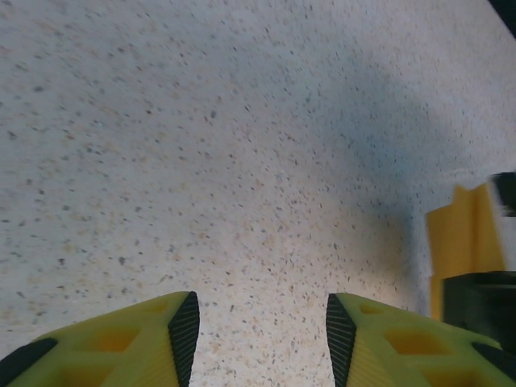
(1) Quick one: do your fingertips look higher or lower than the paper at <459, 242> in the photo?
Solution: Lower.
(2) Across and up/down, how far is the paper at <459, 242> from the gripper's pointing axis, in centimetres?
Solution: Right: 15.1 cm and down: 6.9 cm.
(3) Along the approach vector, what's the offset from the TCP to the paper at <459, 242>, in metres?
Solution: 0.130 m.
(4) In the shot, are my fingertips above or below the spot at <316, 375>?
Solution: Above.
